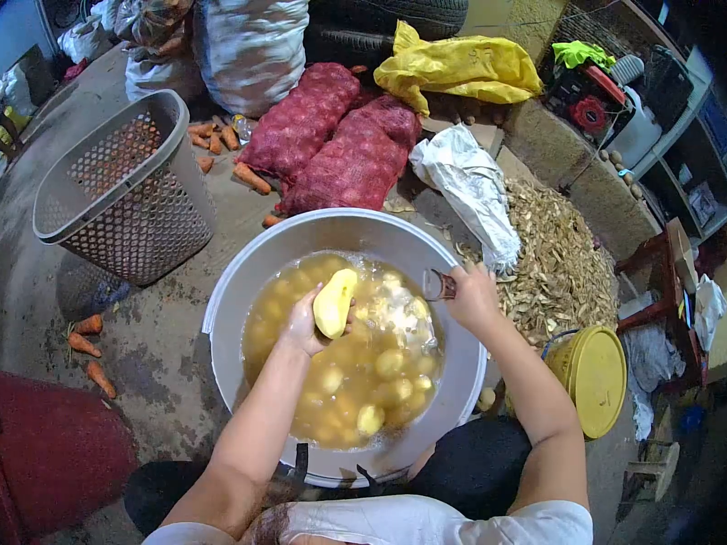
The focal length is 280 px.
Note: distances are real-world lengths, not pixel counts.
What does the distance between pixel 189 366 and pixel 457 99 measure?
4.357 feet

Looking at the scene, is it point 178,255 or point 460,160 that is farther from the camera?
point 460,160

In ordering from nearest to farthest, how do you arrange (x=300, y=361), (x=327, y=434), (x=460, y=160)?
1. (x=300, y=361)
2. (x=327, y=434)
3. (x=460, y=160)

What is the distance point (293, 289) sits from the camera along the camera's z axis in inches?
25.90

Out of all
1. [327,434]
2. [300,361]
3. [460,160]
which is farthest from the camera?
[460,160]

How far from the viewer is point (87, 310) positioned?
1.859 ft

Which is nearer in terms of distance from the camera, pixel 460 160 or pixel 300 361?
pixel 300 361

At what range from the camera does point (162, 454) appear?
1.612 feet

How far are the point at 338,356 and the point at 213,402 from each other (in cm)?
35.2

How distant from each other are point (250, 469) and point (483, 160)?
40.53 inches

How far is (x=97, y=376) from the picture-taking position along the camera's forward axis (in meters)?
0.48

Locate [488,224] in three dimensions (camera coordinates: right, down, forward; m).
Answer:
(0.375, -0.141, 0.763)

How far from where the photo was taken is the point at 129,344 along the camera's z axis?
0.57 m

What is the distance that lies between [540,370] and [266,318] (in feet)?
1.83

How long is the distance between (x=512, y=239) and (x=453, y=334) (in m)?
0.35

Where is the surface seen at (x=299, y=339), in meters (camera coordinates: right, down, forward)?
(-0.086, 0.090, 0.363)

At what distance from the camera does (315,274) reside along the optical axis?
26.96 inches

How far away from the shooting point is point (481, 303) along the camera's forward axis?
0.38 metres

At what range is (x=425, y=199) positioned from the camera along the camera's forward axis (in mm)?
903

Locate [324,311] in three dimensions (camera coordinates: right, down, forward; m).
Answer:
(-0.053, 0.053, 0.381)

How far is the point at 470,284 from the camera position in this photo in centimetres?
40.2

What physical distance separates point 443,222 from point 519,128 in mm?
617
